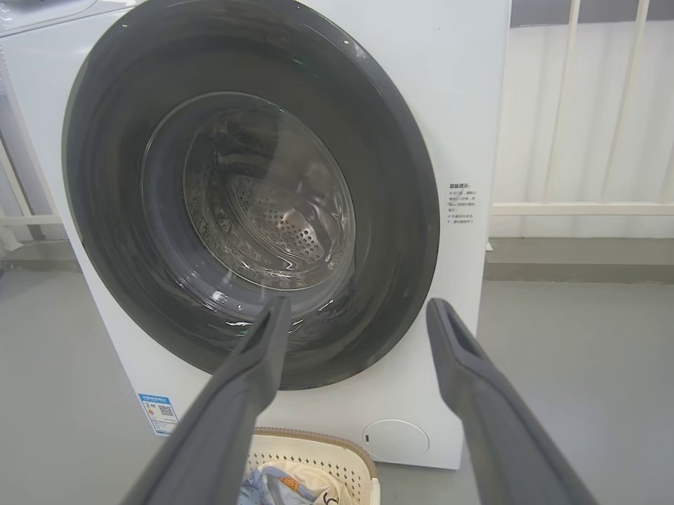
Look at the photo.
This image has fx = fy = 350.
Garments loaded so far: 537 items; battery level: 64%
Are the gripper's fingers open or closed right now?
Open
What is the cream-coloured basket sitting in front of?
A white washing machine
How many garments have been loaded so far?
537 items
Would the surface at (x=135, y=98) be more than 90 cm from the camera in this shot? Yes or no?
No
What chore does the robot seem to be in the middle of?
Doing laundry
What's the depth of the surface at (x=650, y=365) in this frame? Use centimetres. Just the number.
76.1
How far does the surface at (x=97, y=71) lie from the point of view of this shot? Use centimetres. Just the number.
37.2
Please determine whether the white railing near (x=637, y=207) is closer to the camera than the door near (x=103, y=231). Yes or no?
No
